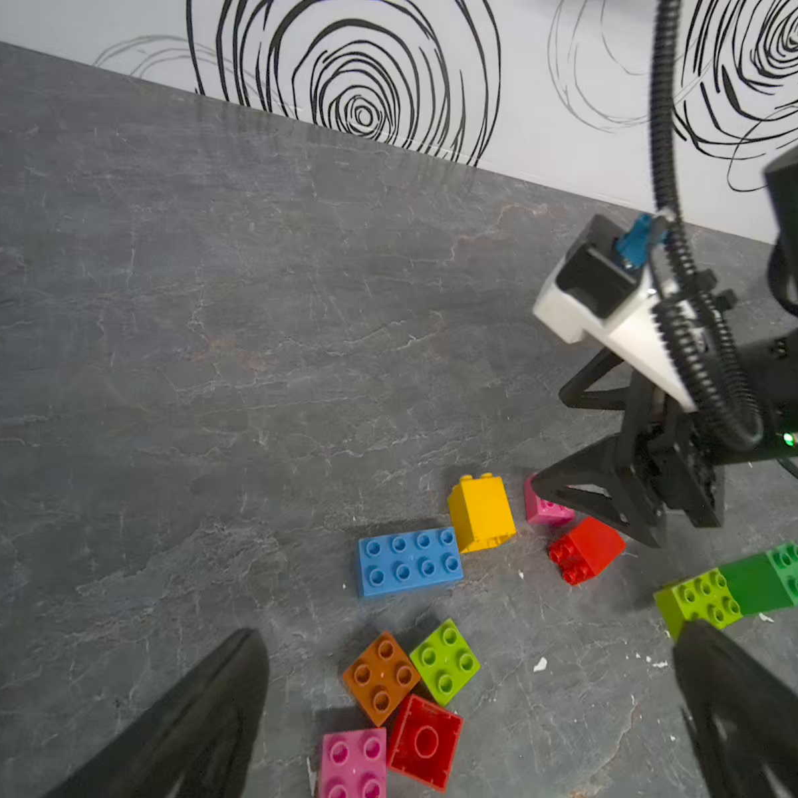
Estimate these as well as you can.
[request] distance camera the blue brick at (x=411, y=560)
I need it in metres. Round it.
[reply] ~0.28 m
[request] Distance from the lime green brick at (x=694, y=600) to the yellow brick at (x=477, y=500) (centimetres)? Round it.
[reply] ~15 cm
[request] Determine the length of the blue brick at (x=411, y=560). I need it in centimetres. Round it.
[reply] ~6 cm
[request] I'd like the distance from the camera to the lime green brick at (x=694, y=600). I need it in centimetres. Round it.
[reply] ~29 cm
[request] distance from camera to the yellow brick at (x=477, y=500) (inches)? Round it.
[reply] ~12 in
